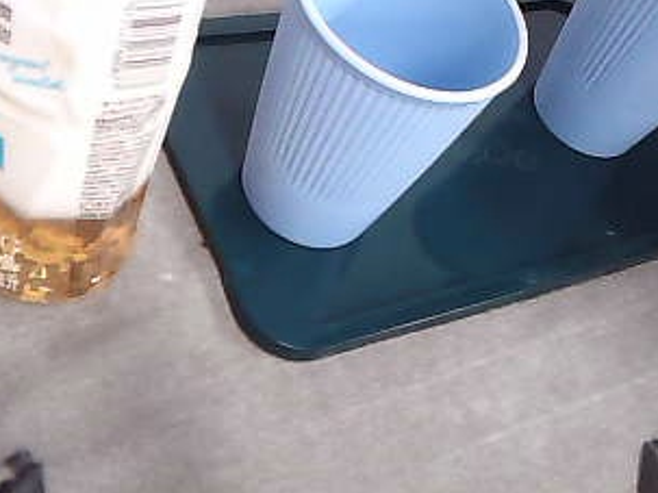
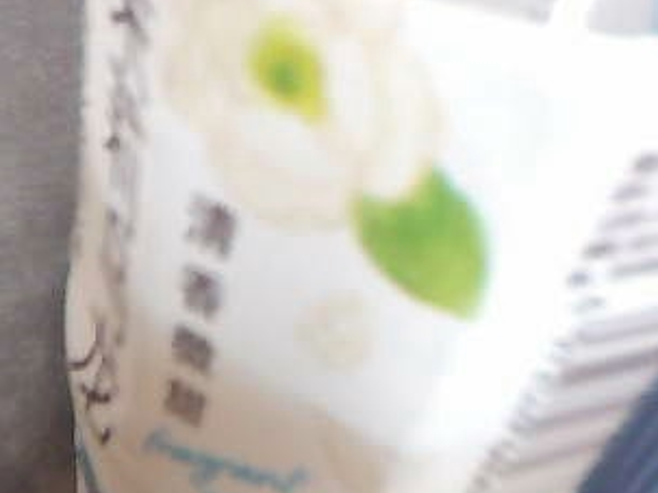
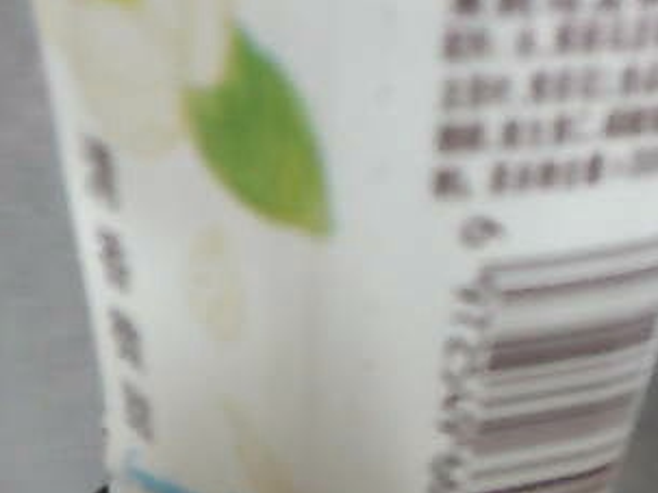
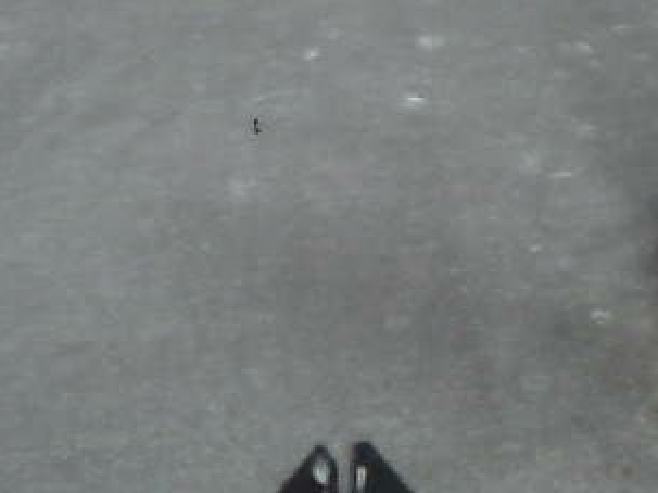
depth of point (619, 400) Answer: 292 mm
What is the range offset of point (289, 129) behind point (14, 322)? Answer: 106 mm
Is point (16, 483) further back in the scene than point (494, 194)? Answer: No
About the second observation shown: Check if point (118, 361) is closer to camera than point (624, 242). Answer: No
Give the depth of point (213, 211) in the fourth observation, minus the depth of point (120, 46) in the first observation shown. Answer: 156 mm
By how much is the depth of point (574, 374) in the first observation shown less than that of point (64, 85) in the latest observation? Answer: 111 mm
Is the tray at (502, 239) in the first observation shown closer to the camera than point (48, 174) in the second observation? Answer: No
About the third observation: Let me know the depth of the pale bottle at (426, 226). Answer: 64 mm
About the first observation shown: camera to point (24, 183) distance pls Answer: 289 mm
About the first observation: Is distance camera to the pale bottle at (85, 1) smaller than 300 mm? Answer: Yes
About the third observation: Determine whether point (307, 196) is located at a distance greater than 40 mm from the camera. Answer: Yes
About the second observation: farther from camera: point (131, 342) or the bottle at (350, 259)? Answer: Point (131, 342)
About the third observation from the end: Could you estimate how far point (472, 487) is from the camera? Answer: 90 mm
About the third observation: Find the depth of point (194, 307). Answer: 71 mm
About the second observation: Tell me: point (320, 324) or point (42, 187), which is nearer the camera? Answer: Point (320, 324)
